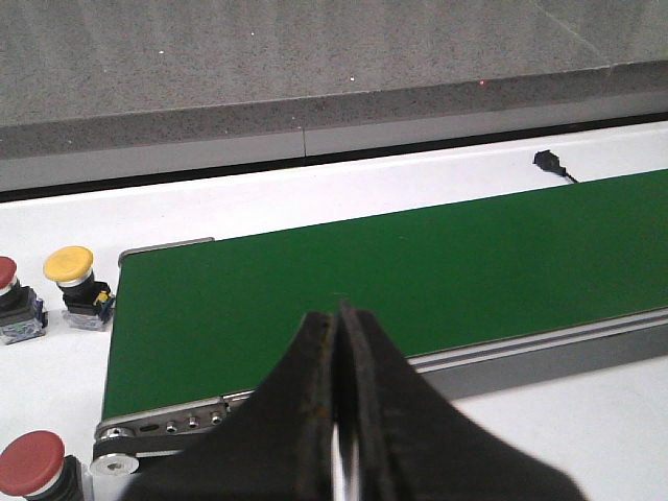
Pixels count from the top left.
Input: Hey, how would you shift the yellow button at (68, 263) so it ends up where the red button at (7, 266) is? Use the camera's left/right, up/down and forward/back.
Output: Left 4.9cm, down 0.2cm, back 0.0cm.
Input: Given a 1.9cm finger opening, is the yellow button at (68, 263) narrow enough?
Output: No.
